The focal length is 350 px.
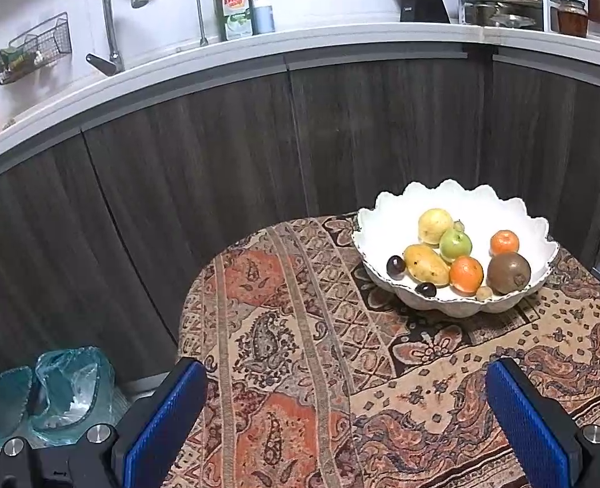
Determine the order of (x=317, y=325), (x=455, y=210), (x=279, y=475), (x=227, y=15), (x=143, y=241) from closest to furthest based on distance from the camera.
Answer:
1. (x=279, y=475)
2. (x=317, y=325)
3. (x=455, y=210)
4. (x=143, y=241)
5. (x=227, y=15)

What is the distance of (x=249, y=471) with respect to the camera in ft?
0.906

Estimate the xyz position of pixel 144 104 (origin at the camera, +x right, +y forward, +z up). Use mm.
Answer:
(-283, 549, 246)

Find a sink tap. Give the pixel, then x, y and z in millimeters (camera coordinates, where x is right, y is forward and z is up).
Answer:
[110, 16], at (-586, 766, 669)

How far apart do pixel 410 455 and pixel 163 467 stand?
26.7 cm

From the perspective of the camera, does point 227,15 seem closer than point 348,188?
No

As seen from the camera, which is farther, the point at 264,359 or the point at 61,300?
the point at 61,300

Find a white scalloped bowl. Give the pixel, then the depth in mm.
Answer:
(534, 231), 429 mm

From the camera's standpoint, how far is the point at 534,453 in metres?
0.061

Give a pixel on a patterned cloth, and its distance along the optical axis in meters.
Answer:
(304,417), 0.320 meters

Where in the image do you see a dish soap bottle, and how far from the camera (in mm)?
[235,8], 848 mm

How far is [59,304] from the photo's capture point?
693 millimetres

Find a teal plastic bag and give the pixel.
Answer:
[44, 394]

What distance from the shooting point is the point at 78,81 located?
86.1 centimetres

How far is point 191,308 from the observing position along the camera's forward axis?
1.599 ft

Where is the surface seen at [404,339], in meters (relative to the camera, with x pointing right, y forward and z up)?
(0.120, 0.386, -0.112)

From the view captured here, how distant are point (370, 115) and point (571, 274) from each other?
477 mm

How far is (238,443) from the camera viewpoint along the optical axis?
304mm

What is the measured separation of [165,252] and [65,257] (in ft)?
0.785

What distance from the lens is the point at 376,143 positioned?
699 millimetres

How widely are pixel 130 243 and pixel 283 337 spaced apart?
0.442 m

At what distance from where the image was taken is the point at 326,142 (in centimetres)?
67.6
